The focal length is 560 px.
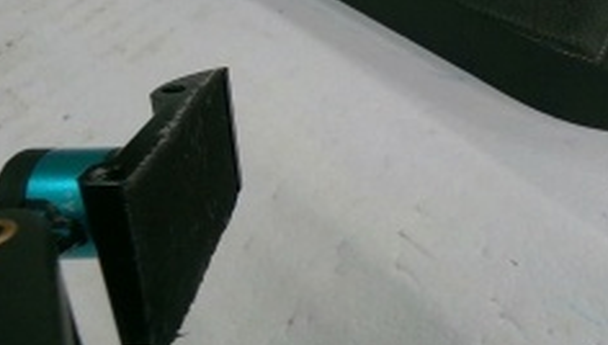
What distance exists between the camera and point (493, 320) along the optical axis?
6.22 inches

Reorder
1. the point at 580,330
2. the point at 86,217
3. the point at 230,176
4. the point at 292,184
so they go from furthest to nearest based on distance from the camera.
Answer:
the point at 292,184
the point at 580,330
the point at 230,176
the point at 86,217

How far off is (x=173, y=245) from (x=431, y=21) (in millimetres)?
151

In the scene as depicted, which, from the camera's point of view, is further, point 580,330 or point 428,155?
point 428,155

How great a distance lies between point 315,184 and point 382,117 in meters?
0.037

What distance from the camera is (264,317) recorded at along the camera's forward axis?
0.535 ft

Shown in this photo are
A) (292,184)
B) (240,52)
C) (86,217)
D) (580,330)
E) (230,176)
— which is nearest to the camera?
(86,217)

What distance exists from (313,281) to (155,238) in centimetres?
9.1

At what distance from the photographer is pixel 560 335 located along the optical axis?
154mm

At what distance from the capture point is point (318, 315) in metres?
0.163

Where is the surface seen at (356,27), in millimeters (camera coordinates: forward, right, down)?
(228, 22, -61)

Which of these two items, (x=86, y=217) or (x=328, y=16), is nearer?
(x=86, y=217)

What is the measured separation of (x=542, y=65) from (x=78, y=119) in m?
0.163

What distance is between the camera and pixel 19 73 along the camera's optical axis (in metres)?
0.220

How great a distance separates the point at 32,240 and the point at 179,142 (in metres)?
0.026

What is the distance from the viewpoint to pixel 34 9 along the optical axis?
0.788 feet

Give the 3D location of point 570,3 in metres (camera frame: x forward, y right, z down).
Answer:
(0.211, 0.109, -0.069)

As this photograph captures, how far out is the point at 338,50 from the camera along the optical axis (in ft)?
0.725

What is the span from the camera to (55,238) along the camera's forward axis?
74 millimetres

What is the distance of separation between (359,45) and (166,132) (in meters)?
0.147

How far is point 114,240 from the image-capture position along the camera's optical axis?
0.258 feet

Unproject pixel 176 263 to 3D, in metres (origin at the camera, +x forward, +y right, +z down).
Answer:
(0.090, -0.019, 0.014)
